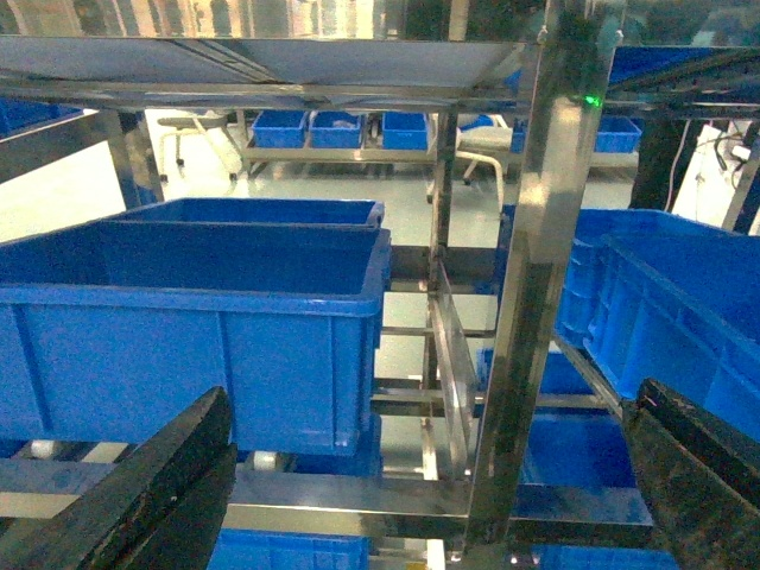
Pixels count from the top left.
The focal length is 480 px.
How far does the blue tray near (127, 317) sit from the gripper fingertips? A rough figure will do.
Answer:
approximately 0.42m
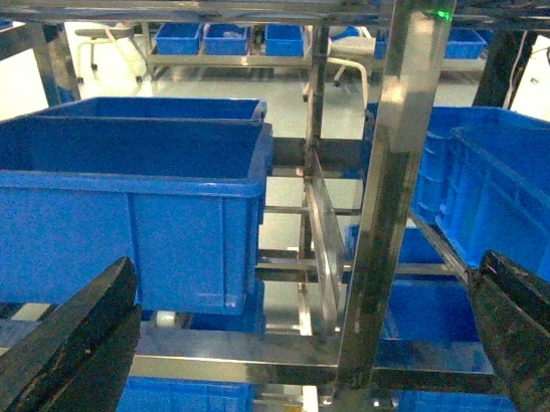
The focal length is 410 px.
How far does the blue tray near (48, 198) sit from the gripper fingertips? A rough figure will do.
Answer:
approximately 0.42m
